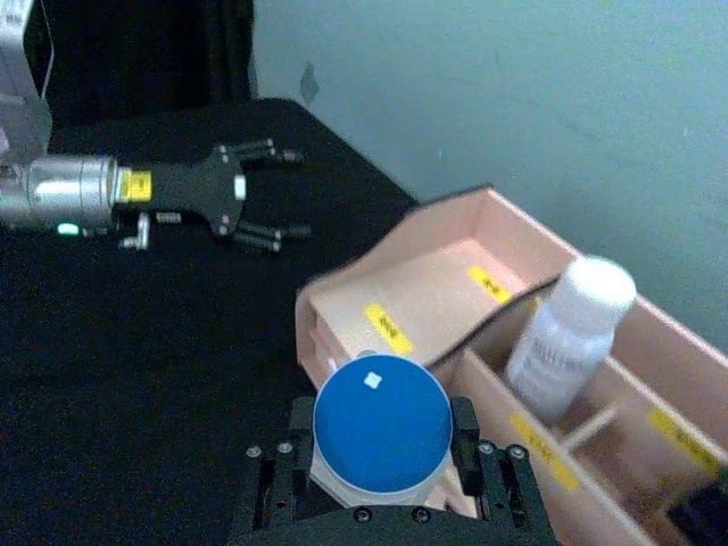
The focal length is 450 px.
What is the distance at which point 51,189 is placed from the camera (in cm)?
31.4

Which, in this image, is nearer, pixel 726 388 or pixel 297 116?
pixel 726 388

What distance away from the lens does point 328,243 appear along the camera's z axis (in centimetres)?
53.4

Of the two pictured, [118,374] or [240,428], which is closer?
[240,428]

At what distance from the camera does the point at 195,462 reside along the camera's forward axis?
32.8cm

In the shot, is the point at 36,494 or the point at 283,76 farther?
the point at 283,76

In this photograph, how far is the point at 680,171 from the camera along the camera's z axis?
1.110 ft

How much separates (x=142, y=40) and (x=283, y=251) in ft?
1.98

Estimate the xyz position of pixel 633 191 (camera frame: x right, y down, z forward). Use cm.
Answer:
(22.9, -6.9, 37.4)

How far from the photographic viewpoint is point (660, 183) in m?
0.35

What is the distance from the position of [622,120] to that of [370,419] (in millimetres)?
342

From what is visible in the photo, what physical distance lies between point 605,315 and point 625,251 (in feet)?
0.70

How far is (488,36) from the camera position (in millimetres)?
442

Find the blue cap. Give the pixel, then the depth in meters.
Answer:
[381, 415], 0.156 meters

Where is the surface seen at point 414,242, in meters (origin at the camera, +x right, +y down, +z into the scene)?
(0.045, -0.026, 0.379)

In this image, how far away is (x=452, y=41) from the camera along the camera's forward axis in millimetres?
483

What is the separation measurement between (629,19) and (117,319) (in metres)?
0.50

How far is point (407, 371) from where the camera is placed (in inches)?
6.46
